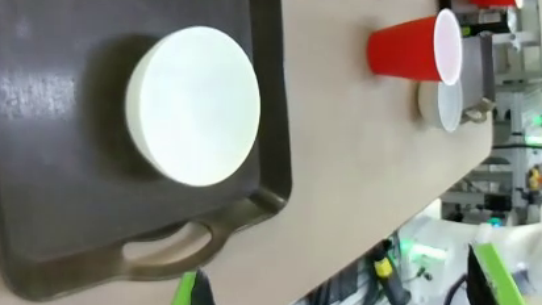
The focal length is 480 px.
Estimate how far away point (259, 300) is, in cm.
47.9
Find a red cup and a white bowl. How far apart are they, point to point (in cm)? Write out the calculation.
Red cup: at (418, 50), depth ≈ 59.7 cm
White bowl: at (194, 91), depth ≈ 34.0 cm
Gap across the image ≈ 23.0 cm
Depth gap = 59.7 − 34.0 = 25.7 cm
Distance = √(gap across the image² + depth gap²) = √(23.0² + 25.7²) = 34.5 cm
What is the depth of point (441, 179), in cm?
92.6
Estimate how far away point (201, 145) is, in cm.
34.6
